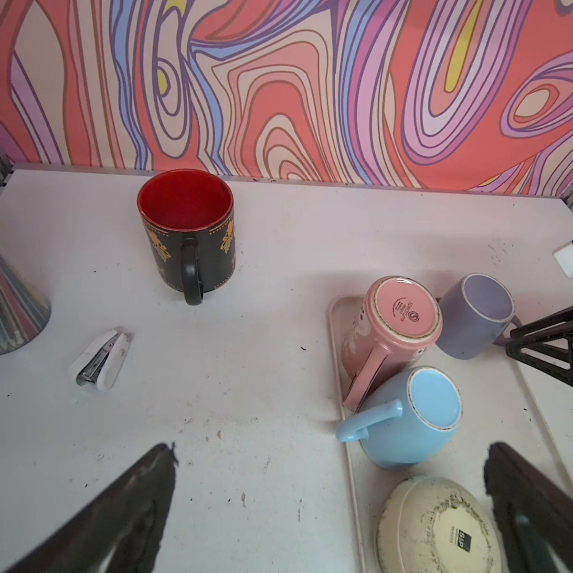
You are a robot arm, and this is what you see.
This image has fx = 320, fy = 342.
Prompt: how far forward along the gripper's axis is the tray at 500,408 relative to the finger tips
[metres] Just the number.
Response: 0.244

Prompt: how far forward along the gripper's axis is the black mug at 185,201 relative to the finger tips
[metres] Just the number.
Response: 0.367

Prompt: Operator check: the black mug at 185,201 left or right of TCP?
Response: left

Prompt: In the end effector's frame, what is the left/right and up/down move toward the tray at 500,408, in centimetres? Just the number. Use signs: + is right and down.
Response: 22.9, 24.2

